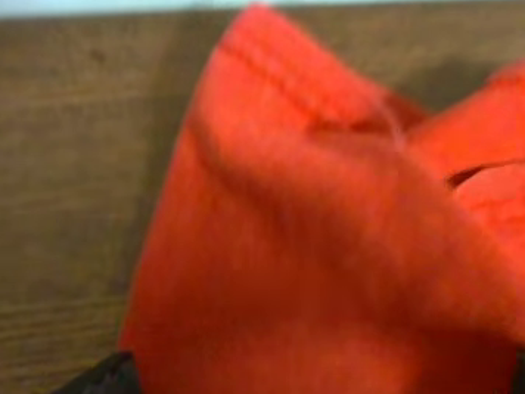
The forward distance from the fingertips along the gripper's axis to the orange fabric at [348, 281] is 2.5 cm.
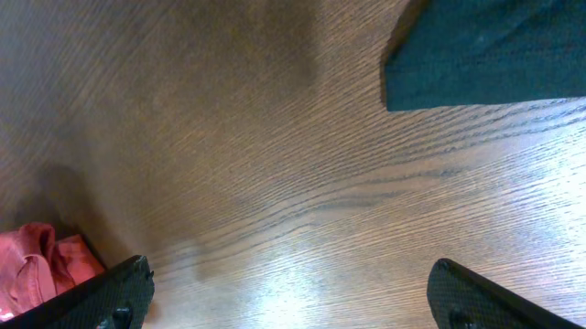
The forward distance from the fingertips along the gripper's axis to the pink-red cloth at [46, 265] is 15.5 cm.
